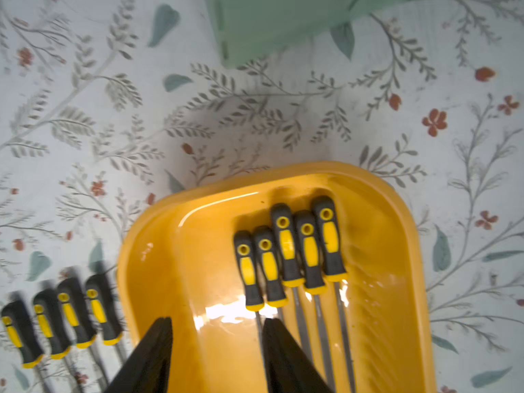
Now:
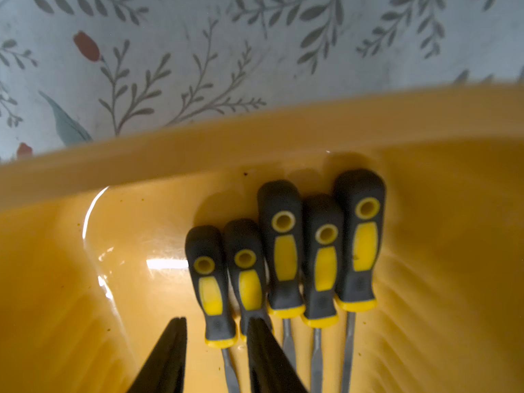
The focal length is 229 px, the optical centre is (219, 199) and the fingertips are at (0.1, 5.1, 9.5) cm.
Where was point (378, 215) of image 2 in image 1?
[333, 218]
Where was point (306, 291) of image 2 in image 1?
[303, 268]
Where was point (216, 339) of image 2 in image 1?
[252, 304]
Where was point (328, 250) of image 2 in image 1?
[310, 238]
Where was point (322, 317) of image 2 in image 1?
[317, 287]
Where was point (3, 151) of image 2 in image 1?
[141, 197]
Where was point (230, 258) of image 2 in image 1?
[257, 245]
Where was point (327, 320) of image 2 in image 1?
[320, 289]
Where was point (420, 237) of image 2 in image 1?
[360, 229]
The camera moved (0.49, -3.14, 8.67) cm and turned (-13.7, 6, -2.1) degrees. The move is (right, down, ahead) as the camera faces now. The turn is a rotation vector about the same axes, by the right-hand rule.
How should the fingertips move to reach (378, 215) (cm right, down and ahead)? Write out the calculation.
Same point in image 1: (333, 218)
Lens distortion: small
Corrected for the turn = (333, 218) rotated by (13.7, -6, 2.1) degrees = (305, 167)
Parallax in x = 305 − 378 = -73 px
Pixels from centre = 305 − 219 = 86 px
Depth = (focal length × move right − pixels from centre × move ahead) / parallax = (229 × 0.49 − 86 × 8.67) / (-73) = (112.21 − 745.62) / (-73) = -633.41 / (-73) = 8.7 cm
Right of the camera = (x − centre x) × depth / focal length = (378 − 219) × 8.7 / 229 = 6.0 cm
Down from the camera = (y − centre y) × depth / focal length = (215 − 199) × 8.7 / 229 = 0.6 cm
From the fingertips = (right, down, depth) − fingertips = (6.0, 0.6, 8.7) − (0.1, 5.1, 9.5) = (5.9, -4.5, -0.8) cm
Between the fingers? no
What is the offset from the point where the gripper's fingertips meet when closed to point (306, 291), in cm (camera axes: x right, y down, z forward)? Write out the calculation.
Same point in image 1: (303, 268)
Lens distortion: small
Corrected for the turn = (303, 268) rotated by (13.7, -6, 2.1) degrees = (272, 212)
Parallax in y = 212 − 291 = -79 px
Pixels from centre = 212 − 199 = 13 px
Depth = (focal length × move down − pixels from centre × move ahead) / parallax = (229 × (-3.14) − 13 × 8.67) / (-79) = (-719.06 − 112.71) / (-79) = -831.77 / (-79) = 10.5 cm
Right of the camera ≈ 4.0 cm
Down from the camera ≈ 3.9 cm
From the fingertips = (right, down, depth) − fingertips = (4.0, 3.9, 10.5) − (0.1, 5.1, 9.5) = (3.9, -1.2, 1.0) cm
Between the fingers? maybe
